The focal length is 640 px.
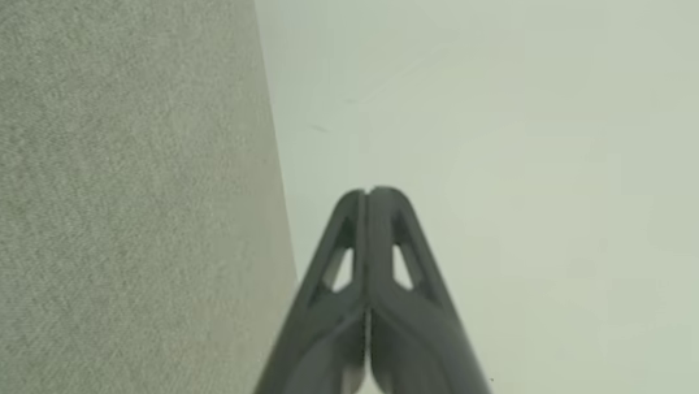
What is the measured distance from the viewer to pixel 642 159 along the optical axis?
618mm

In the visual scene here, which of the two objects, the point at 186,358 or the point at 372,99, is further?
the point at 372,99

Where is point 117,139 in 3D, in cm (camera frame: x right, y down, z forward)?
(-10.2, -2.5, 27.7)

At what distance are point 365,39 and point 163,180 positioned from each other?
318mm

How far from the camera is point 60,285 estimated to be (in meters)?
0.229

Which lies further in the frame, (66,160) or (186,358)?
(186,358)

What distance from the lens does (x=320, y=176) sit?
66.8 cm

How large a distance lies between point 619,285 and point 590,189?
0.429ft

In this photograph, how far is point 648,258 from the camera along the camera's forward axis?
0.675m

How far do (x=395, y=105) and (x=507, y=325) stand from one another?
0.306 metres

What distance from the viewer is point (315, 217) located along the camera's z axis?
685 mm

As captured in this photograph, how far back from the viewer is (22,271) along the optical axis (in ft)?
0.682

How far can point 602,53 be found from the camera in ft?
1.892

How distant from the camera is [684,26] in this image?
54.9 centimetres

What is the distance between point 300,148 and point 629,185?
340 mm

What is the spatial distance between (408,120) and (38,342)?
0.462 meters

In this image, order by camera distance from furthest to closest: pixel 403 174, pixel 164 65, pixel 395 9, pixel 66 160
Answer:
pixel 403 174 → pixel 395 9 → pixel 164 65 → pixel 66 160

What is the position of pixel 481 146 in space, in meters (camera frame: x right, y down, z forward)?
(0.134, -0.052, 0.633)

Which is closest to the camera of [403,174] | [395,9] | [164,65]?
[164,65]

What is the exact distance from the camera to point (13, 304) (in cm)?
20.3

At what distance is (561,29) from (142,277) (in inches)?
17.44

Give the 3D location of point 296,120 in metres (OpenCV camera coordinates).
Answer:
(-0.053, -0.078, 0.638)
